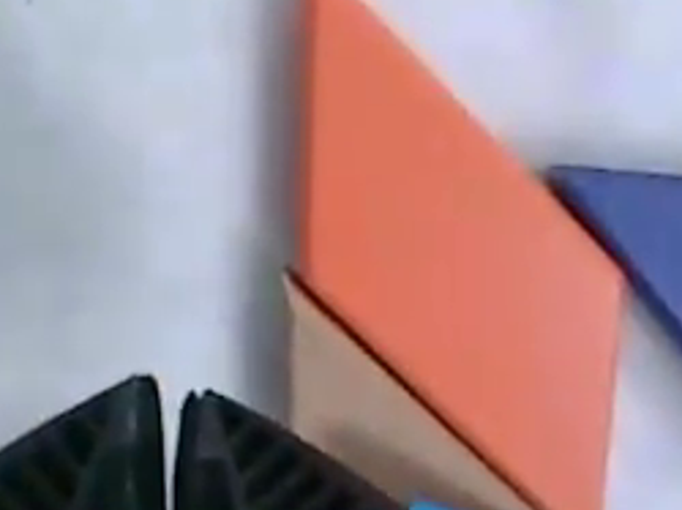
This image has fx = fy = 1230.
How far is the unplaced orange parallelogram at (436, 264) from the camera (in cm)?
13.0
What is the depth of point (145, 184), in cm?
13.8
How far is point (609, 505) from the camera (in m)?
0.15
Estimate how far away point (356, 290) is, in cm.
13.1
